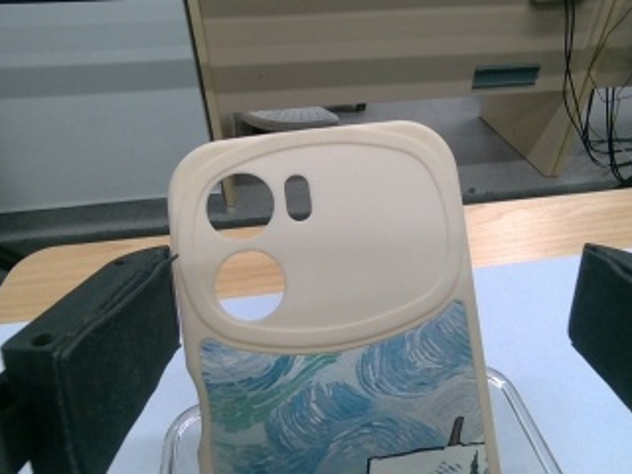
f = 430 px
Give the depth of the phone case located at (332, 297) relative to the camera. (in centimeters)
11.4
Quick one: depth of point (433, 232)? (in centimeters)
11.8
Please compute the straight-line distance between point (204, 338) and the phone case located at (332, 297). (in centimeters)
3.5
